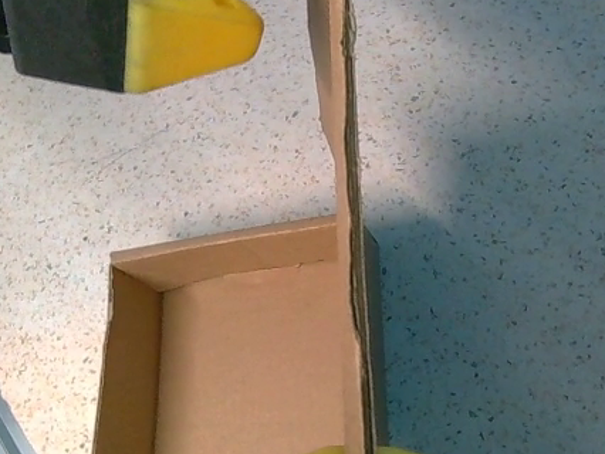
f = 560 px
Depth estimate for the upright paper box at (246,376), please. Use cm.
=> I'd say 34.3 centimetres.
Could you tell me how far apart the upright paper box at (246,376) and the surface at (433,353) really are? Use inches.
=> I get 4.6 inches.
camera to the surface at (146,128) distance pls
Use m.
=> It's roughly 0.453 metres from the lens.
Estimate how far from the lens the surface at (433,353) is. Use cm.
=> Maybe 30.5 centimetres.
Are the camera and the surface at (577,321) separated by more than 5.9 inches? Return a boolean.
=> true
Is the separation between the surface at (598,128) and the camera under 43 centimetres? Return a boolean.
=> true
